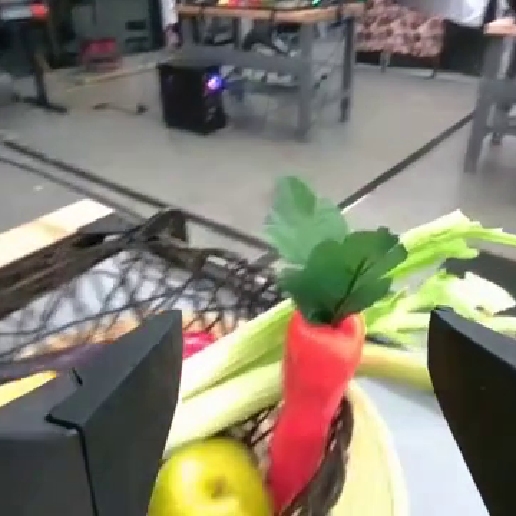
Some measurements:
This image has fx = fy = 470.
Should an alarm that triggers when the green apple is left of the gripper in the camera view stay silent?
no
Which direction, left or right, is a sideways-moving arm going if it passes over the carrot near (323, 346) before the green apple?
left
